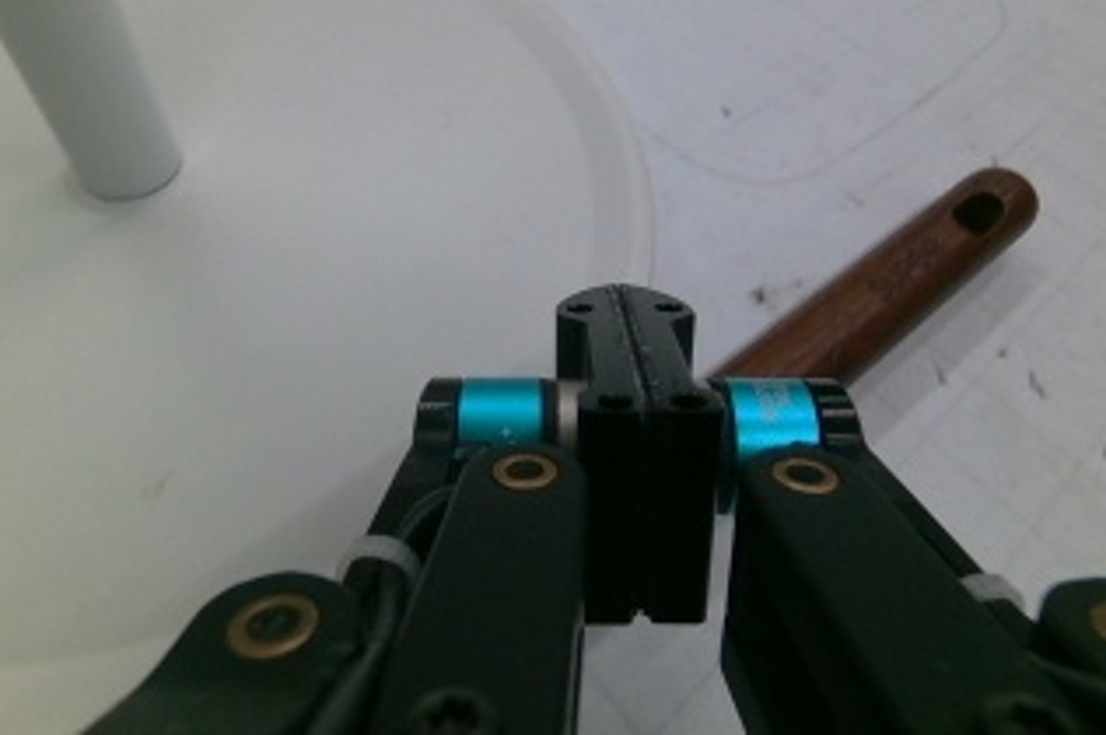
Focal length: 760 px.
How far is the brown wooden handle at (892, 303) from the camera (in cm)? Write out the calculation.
Actual size ~ 1.7 cm
Edges: (858, 259), (911, 328)
Apparent size = sqrt((911 - 858)**2 + (328 - 259)**2) = 87 px
Depth = focal length * actual size / apparent size = 760 * 1.7 / 87 = 14.9 cm
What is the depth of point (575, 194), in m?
0.161
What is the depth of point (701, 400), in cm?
7.5
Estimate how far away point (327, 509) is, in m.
0.118
